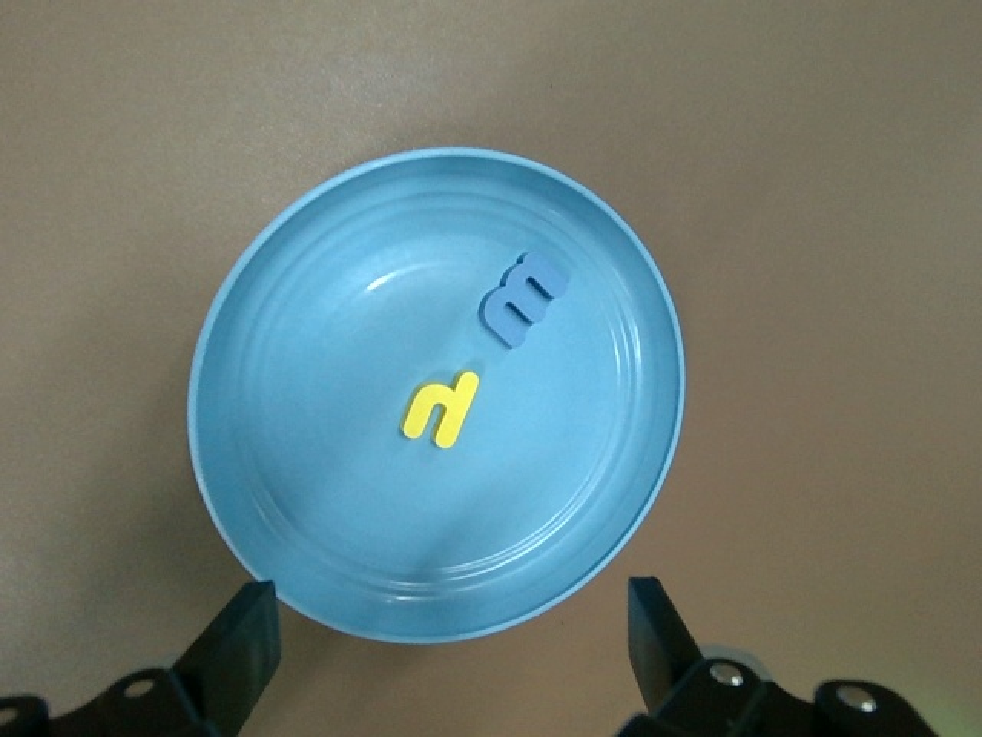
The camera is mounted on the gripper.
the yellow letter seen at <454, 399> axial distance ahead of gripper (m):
0.083
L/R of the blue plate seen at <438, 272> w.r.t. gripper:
left
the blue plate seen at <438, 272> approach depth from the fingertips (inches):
3.3
